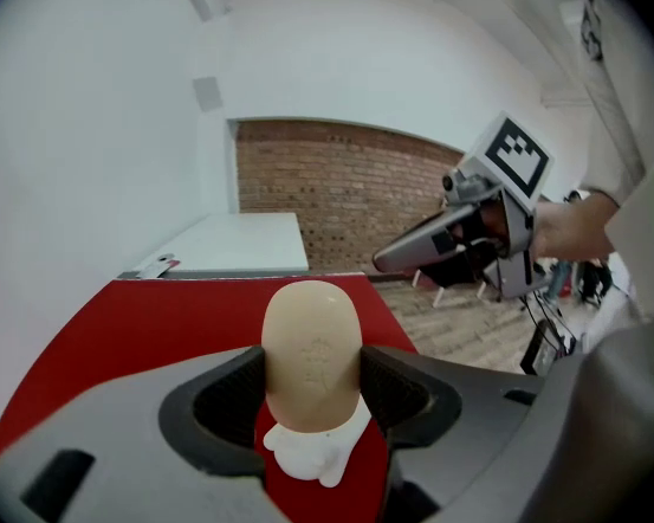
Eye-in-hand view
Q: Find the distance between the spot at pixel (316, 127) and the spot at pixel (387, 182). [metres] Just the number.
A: 0.78
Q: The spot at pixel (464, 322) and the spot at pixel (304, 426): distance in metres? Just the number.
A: 2.01
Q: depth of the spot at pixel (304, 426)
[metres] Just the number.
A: 0.08
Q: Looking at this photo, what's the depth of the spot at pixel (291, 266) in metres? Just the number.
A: 0.54
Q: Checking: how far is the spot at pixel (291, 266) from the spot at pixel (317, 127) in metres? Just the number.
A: 1.26
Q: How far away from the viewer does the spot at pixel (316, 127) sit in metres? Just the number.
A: 1.20
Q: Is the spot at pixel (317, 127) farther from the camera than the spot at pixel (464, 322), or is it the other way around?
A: spot at pixel (464, 322)
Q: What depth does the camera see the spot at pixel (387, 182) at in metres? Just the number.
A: 1.52
